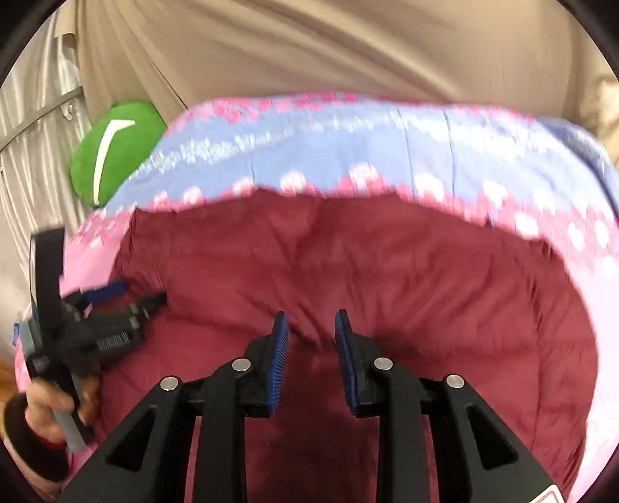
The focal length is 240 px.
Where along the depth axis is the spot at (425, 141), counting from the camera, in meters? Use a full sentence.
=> The camera is separated from the spot at (425, 141) by 0.301 m.
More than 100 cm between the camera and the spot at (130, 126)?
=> no
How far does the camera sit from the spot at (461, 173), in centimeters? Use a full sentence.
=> Relative to the camera, the spot at (461, 173) sits at a depth of 26.8 cm.
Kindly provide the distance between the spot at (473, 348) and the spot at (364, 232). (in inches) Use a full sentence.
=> A string stretched from the spot at (473, 348) to the spot at (364, 232) would measure 4.6 in.
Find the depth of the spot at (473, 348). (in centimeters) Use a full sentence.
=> Seen from the camera, the spot at (473, 348) lies at a depth of 11.2 cm.
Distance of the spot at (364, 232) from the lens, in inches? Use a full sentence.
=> The spot at (364, 232) sits 7.1 in from the camera.
